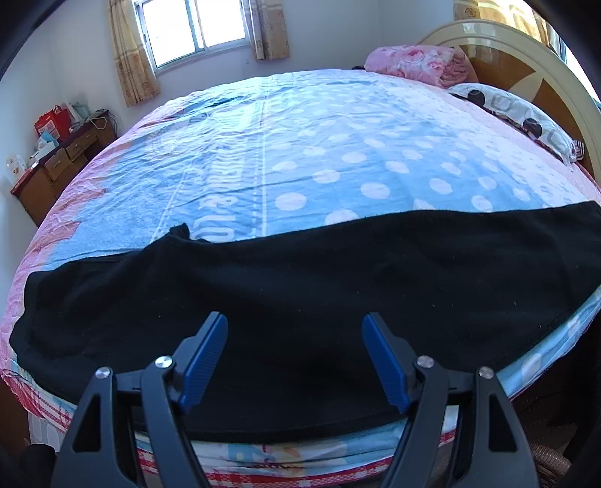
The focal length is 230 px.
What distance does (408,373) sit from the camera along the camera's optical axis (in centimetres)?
6.4

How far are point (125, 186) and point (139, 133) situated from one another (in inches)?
15.48

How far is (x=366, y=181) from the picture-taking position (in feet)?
0.767

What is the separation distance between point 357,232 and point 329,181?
0.297ft

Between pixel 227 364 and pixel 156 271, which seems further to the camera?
pixel 156 271

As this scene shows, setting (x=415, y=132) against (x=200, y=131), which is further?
(x=200, y=131)

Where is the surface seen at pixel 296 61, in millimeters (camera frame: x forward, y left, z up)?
(1567, -22, 1812)

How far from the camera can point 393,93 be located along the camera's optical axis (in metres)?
0.525

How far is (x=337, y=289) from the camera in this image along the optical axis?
0.493 ft

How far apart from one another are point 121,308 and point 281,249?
5.72 inches

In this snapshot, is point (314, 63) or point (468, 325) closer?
point (468, 325)

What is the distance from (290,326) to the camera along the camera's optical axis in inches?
5.45

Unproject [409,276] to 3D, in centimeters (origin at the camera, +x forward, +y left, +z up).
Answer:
(15.0, -8.3, -1.4)

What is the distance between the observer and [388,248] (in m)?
0.164

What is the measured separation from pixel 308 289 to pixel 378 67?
138.3 cm

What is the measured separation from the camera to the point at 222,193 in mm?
248

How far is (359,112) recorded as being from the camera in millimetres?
392

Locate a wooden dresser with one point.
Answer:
(56, 165)
